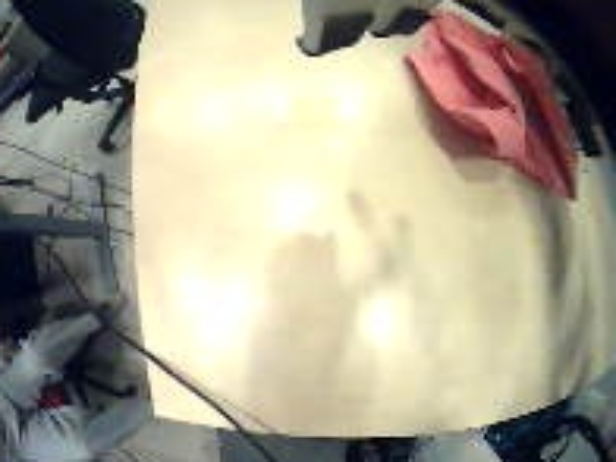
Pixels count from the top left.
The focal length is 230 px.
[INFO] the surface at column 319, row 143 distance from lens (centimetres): 24.9
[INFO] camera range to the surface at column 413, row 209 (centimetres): 24.4
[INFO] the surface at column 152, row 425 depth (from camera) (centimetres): 81.0
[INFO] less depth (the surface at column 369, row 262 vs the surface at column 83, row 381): surface at column 369, row 262
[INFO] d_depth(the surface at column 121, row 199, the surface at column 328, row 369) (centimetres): 79.6
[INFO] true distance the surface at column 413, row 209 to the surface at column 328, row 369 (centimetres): 18.0
